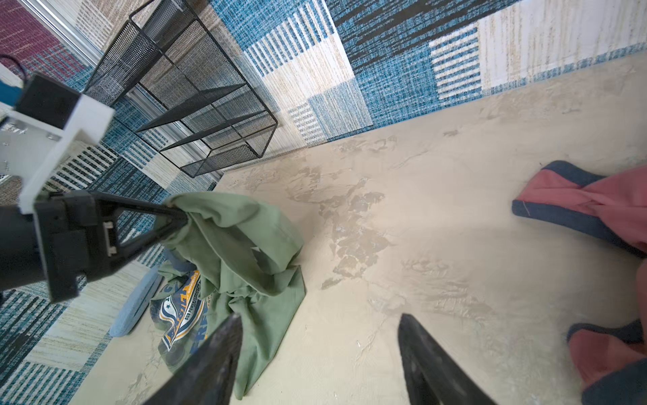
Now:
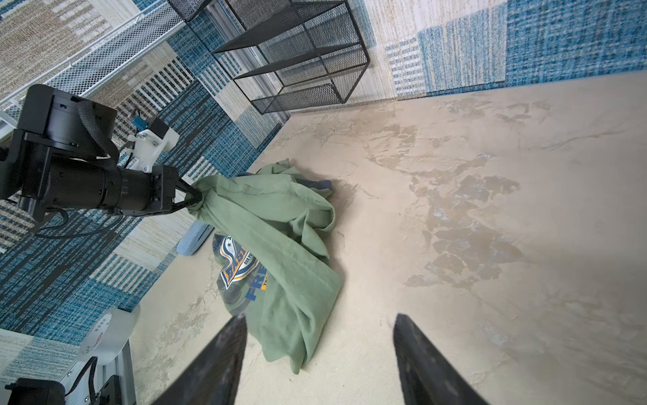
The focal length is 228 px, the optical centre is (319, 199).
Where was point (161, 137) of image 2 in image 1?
moved
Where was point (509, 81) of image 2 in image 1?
[376, 125]
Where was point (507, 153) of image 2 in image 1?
[376, 174]
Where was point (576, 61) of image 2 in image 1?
[407, 108]
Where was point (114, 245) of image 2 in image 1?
[25, 352]
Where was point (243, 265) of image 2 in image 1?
[184, 322]
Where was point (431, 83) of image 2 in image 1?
[327, 132]
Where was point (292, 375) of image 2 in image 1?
[237, 401]
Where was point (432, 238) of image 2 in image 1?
[336, 247]
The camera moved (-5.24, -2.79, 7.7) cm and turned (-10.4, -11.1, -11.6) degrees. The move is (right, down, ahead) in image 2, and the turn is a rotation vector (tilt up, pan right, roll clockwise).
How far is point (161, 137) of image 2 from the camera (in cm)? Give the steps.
In image 1: it moved, so can't triangulate
Depth ≈ 37.1 cm
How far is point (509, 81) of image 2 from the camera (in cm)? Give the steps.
In image 1: (376, 125)
Lens distortion: small, but non-square pixels can throw off triangulation
Depth ≈ 38.6 cm
